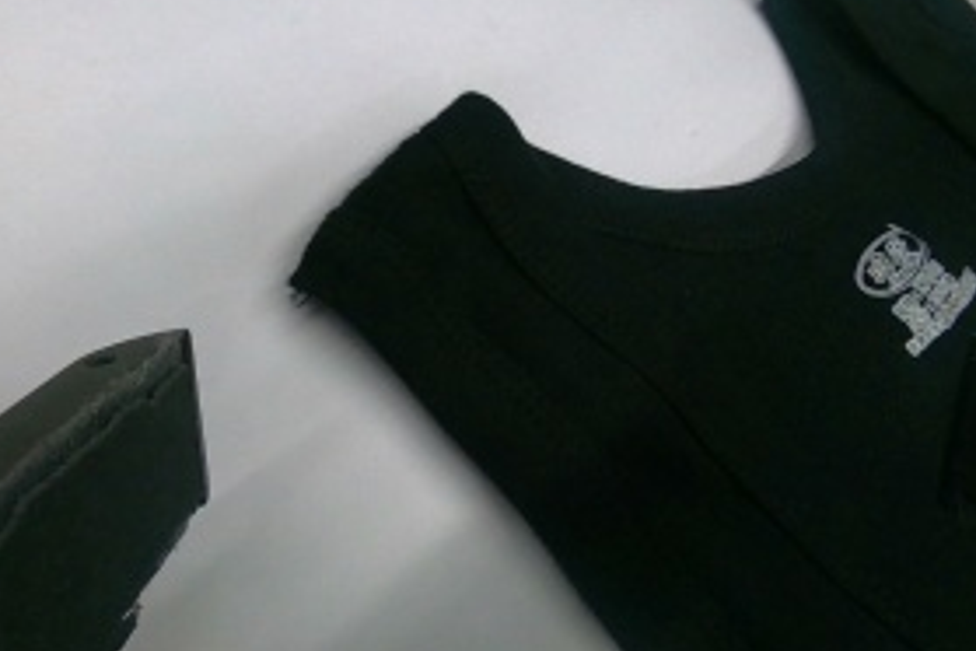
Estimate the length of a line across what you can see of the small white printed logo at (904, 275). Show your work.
Real span ~ 2.4 cm
Opposite edges: (872, 243), (954, 324)
Span in pixels = sqrt((954 - 872)**2 + (324 - 243)**2) = 115 px
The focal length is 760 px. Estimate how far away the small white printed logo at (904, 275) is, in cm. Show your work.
Depth = focal length * real span / span in pixels = 760 * 2.4 / 115 = 15.9 cm
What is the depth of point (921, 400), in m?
0.151
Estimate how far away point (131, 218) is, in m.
0.133
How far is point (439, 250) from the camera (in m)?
0.140
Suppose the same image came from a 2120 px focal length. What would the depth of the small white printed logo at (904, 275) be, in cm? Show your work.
Depth = focal length * real span / span in pixels = 2120 * 2.4 / 115 = 44.2 cm
